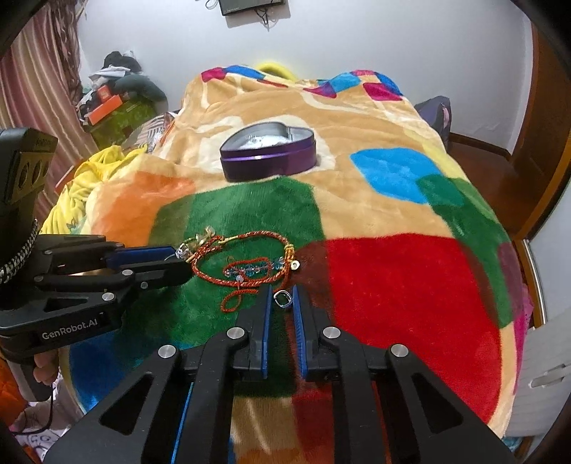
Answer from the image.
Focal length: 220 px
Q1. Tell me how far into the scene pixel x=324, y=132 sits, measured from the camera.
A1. 10.5 inches.

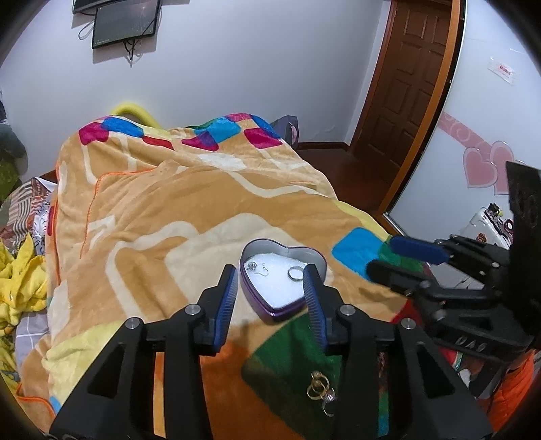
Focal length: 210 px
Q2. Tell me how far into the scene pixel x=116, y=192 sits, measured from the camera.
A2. 13.5 inches.

